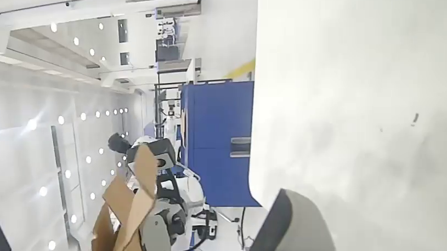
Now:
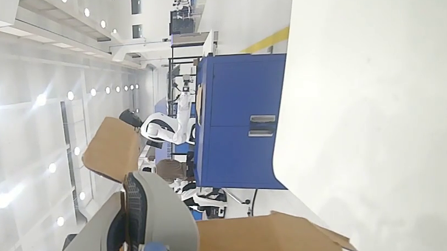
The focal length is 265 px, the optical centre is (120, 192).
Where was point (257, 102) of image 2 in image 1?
[236, 125]
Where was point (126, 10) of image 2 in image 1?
[114, 39]
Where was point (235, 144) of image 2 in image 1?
[217, 165]
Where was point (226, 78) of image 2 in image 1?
[206, 104]
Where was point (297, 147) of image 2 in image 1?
[268, 168]
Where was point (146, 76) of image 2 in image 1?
[135, 100]
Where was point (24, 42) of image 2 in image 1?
[15, 69]
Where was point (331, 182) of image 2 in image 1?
hidden
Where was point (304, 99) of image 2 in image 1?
[271, 125]
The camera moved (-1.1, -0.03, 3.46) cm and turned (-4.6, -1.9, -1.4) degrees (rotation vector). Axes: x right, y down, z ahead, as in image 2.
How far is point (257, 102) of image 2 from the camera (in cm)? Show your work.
Same point in image 1: (236, 125)
Lens distortion: small
With the camera's turn undone = (236, 125) rotated by (4.6, 1.9, 1.4) degrees = (252, 104)
Shift in x = 252 − 257 = -5 px, too small to triangulate
Estimated depth ≈ 122.1 cm
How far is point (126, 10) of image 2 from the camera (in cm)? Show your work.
Same point in image 1: (114, 39)
Lens distortion: too large to triangulate
Estimated depth ≈ 717.4 cm
